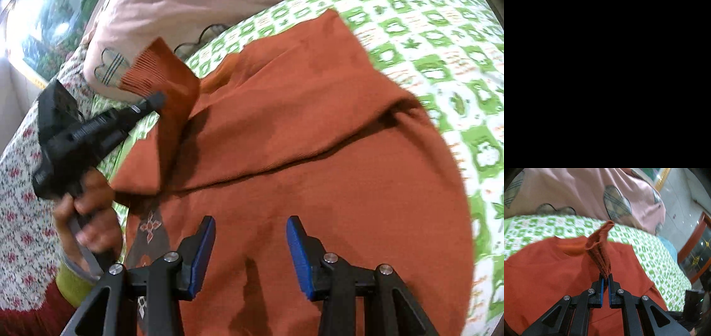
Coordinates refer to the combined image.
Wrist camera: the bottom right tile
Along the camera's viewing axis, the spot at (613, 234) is 0.35 m out.
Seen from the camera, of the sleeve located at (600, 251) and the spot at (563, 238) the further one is the spot at (563, 238).
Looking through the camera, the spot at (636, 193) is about 0.35 m away.
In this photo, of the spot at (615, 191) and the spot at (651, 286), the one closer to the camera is the spot at (651, 286).
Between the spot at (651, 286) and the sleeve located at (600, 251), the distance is 0.23 m.
